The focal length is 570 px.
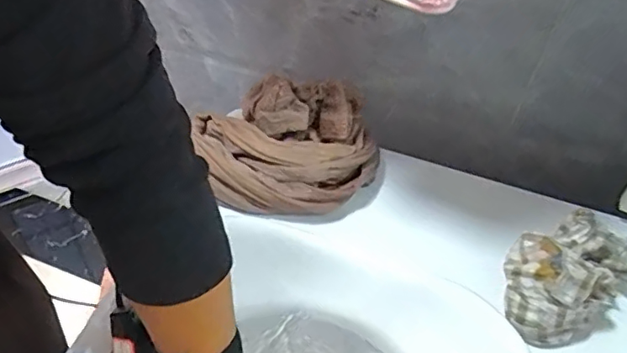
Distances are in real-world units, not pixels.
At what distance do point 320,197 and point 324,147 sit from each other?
51mm

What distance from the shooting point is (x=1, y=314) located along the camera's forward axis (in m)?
0.512

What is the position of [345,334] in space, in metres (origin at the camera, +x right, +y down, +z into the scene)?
(0.029, 0.144, 0.511)

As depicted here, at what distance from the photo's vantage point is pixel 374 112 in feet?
2.211

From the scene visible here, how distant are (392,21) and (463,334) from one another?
12.66 inches

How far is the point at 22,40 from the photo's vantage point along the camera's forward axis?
0.229m

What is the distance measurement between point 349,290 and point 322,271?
1.18 inches

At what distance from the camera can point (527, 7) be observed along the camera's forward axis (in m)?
0.557

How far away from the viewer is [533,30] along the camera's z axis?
572 millimetres

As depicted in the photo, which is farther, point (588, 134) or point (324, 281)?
point (588, 134)

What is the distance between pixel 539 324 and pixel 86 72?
0.408 meters

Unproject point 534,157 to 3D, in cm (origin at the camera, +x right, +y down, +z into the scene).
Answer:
(24.5, -2.1, 64.8)

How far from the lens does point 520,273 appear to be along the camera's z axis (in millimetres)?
492

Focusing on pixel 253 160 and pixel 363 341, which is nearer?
pixel 363 341

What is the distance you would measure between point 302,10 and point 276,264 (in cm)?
27.4

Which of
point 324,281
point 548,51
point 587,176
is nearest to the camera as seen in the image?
point 324,281

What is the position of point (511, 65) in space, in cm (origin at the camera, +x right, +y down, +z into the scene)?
(20.3, -11.4, 60.4)

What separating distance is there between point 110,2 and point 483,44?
435mm

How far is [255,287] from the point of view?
20.81 inches

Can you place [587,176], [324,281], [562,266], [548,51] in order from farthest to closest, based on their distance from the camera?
[587,176] > [548,51] > [324,281] > [562,266]

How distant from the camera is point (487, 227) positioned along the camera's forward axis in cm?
58.8

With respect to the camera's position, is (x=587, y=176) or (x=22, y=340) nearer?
(x=22, y=340)

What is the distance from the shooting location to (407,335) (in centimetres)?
49.3
